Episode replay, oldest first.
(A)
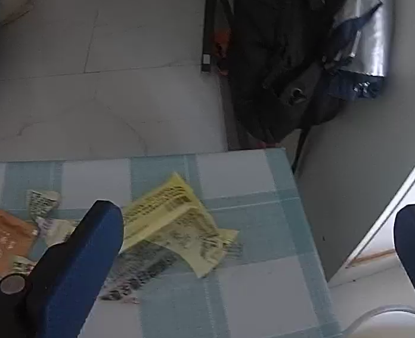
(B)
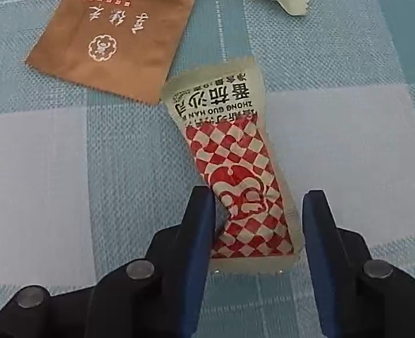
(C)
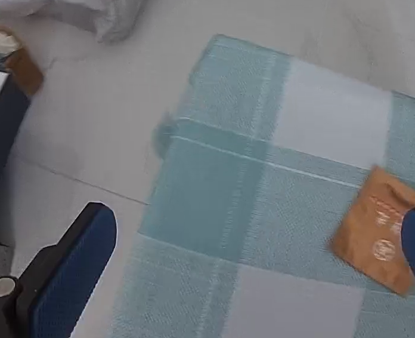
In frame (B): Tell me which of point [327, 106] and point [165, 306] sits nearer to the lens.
point [165, 306]
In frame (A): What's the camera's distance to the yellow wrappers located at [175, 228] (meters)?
0.324
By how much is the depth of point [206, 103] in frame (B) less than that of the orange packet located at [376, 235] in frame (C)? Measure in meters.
0.074
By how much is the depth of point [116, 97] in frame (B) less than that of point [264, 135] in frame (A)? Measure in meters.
0.456
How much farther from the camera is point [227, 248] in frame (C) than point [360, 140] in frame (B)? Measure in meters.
0.057
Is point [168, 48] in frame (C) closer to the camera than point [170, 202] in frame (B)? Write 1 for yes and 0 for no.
0
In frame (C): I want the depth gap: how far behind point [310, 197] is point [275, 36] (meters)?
0.539
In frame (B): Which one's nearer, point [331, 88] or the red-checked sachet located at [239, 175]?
red-checked sachet located at [239, 175]
